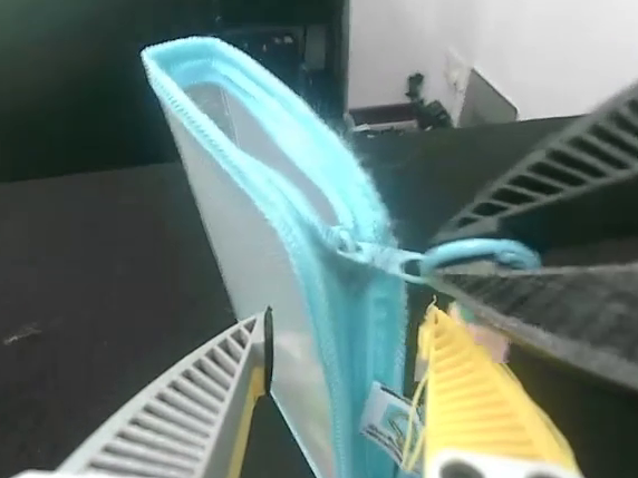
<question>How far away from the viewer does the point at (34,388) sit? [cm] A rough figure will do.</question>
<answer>33 centimeters</answer>
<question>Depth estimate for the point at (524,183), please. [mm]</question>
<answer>118 millimeters</answer>
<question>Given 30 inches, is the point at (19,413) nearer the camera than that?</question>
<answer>yes</answer>
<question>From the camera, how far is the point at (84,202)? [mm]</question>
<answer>477 millimeters</answer>
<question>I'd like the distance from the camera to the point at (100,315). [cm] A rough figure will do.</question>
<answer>37 centimeters</answer>
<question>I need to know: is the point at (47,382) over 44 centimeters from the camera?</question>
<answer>no</answer>
